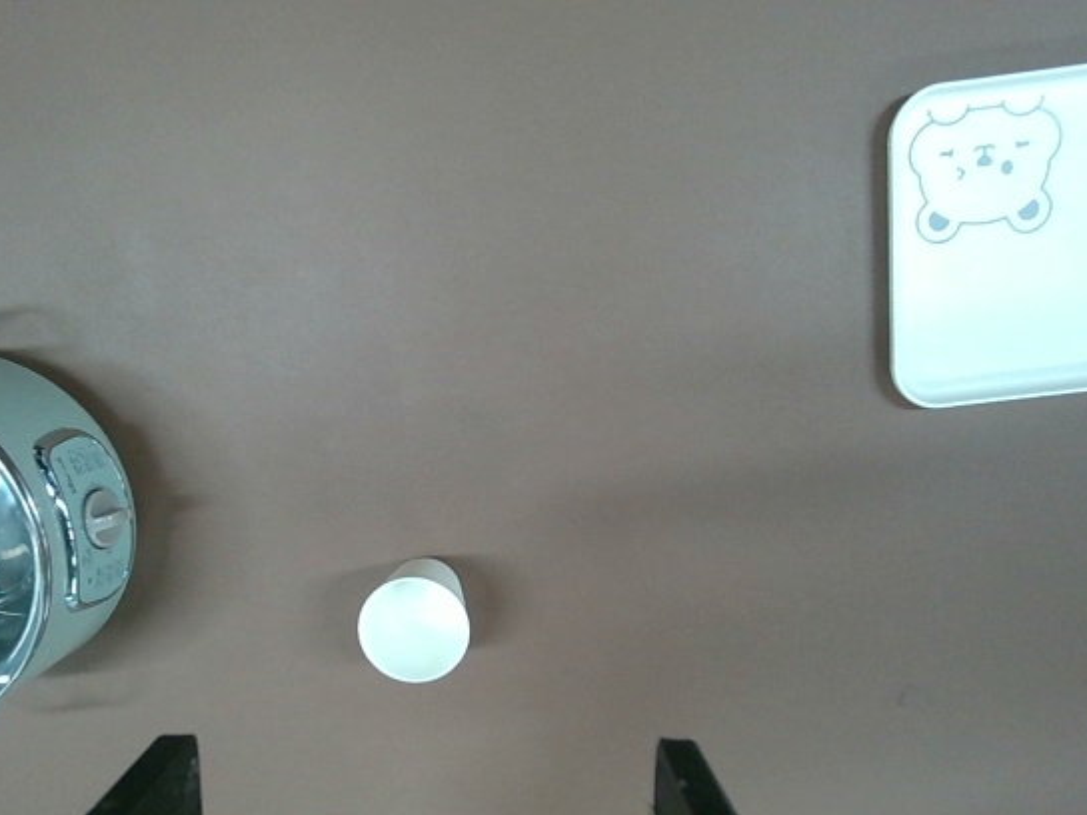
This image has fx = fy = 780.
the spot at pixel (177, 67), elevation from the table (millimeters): 0
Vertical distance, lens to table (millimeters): 585
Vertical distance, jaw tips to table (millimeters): 437
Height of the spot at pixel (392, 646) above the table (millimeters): 90
